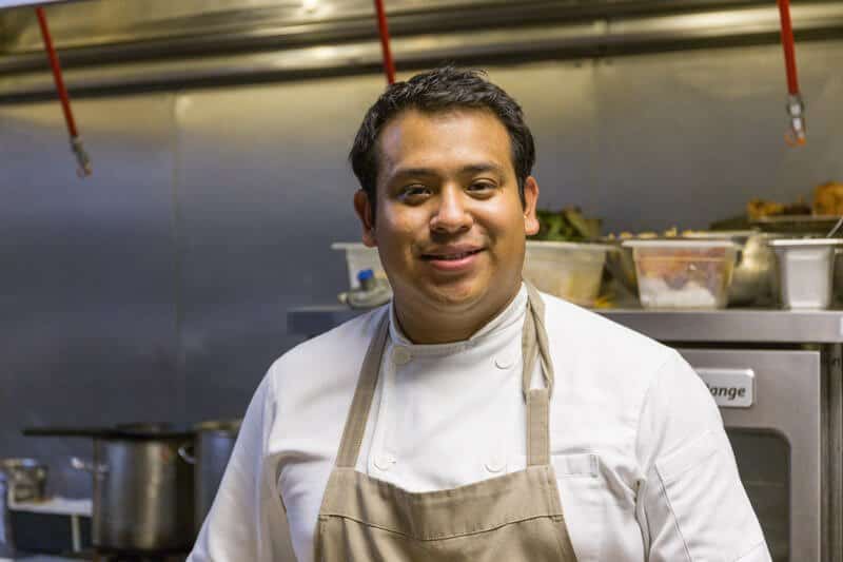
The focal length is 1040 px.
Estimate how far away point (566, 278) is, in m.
2.312
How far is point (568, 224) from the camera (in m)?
2.498
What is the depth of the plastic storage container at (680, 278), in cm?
219.9
